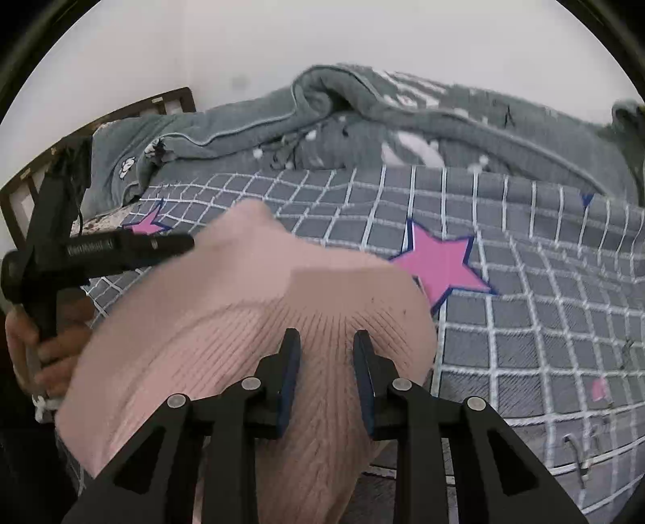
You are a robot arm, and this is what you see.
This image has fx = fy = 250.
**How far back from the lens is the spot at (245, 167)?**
Roughly 404 millimeters.

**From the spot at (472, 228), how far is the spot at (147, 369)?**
Roughly 328 millimeters.

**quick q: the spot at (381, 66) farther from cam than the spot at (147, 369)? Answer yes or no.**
yes

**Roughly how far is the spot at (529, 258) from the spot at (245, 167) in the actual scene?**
My estimate is 454 millimeters.

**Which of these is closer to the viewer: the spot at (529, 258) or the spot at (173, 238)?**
The spot at (173, 238) is closest.

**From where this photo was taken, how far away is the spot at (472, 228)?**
About 254 millimeters.

